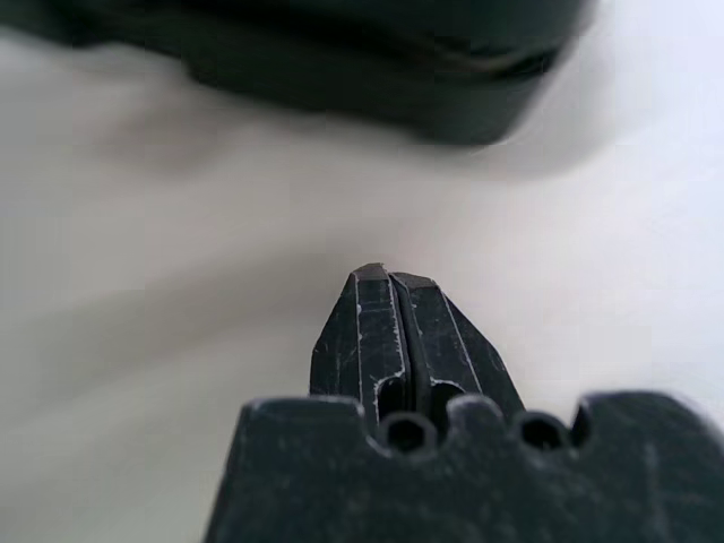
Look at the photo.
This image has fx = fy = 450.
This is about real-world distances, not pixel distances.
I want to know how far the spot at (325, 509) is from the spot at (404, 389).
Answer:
22 millimetres.
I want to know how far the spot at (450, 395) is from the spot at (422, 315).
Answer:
16 millimetres.
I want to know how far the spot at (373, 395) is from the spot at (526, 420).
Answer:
22 millimetres.
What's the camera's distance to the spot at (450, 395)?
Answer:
64 millimetres.
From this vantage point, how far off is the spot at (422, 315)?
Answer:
75 millimetres.
